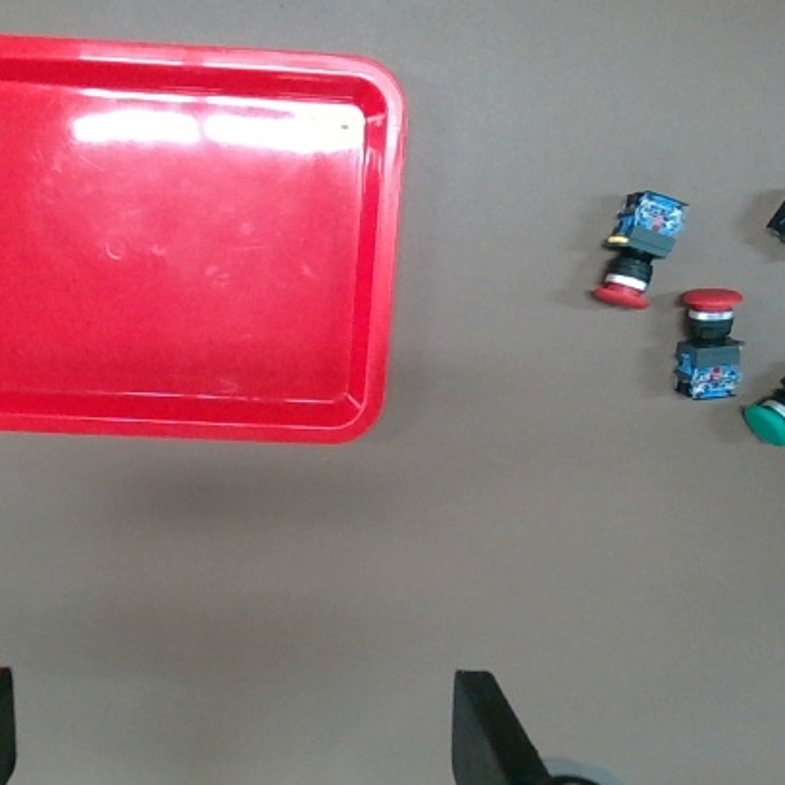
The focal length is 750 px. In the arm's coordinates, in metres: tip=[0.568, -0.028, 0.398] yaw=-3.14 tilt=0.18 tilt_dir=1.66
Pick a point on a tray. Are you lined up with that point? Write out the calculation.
Tray: at (154, 224)
Going straight down, the gripper lands at: (259, 345)
Error right in the picture ~ -0.072 m
Error up in the picture ~ 0.089 m
Picture right, in the arm's axes = (cos(yaw), sin(yaw)) = (cos(-3.14), sin(-3.14)) = (-1.000, -0.002)
Picture up, in the arm's axes = (-sin(yaw), cos(yaw)) = (0.002, -1.000)
Move = error right * picture right + error up * picture up = -0.072 * (-1.000, -0.002) + 0.089 * (0.002, -1.000) = (0.072, -0.089) m
Target = tip + move = (0.568, -0.028) + (0.072, -0.089) = (0.640, -0.117) m
Distance to move = sqrt(0.072**2 + (-0.089)**2) = 0.114 m
Lined up (within 0.02 m)? 0.114 >= 0.02, so no
